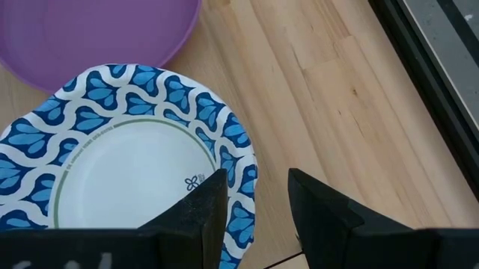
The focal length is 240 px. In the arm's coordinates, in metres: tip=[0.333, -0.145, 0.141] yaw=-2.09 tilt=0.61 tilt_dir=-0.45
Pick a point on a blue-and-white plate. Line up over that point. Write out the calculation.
Blue-and-white plate: pixel (128, 179)
Where the gripper would land: (256, 184)
Gap right in the image ≈ -0.101 m
Gap up in the image ≈ 0.005 m
Image right, in the arm's axes = (cos(yaw), sin(yaw)) = (cos(-2.09), sin(-2.09)) = (-0.496, -0.868)
Image up, in the arm's axes = (-sin(yaw), cos(yaw)) = (0.868, -0.496)
Move = gap right × image right + gap up × image up = -0.101 × (-0.496, -0.868) + 0.005 × (0.868, -0.496) = (0.054, 0.085) m
New position = tip + move = (0.333, -0.145) + (0.054, 0.085) = (0.387, -0.060) m
Distance to move = √(0.054² + 0.085²) = 0.101 m
Already lined up (within 0.02 m)? 0.101 ≥ 0.02, so no
